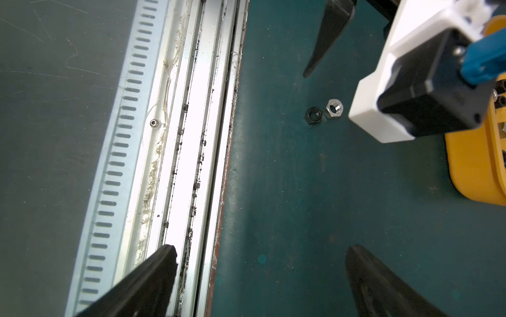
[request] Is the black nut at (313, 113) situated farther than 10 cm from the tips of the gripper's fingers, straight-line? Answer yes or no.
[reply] yes
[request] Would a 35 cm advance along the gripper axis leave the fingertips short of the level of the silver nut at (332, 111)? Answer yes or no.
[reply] no
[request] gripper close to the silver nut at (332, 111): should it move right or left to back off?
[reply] left
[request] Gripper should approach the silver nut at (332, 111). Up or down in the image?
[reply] up
